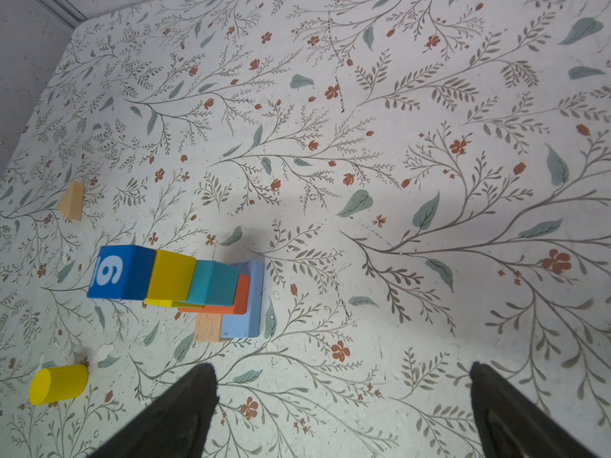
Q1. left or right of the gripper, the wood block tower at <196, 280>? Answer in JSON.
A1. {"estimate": "left"}

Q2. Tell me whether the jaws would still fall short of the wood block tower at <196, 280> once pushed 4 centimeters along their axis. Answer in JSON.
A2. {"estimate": true}

